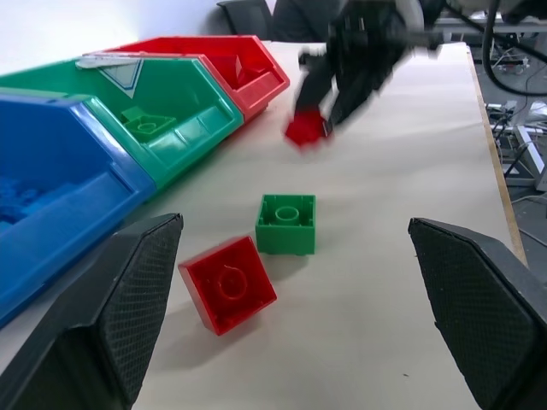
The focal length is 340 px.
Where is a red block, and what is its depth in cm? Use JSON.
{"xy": [226, 281], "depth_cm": 15.1}
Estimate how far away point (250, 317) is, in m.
0.165
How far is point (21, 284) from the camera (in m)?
0.147
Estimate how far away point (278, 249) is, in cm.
19.6
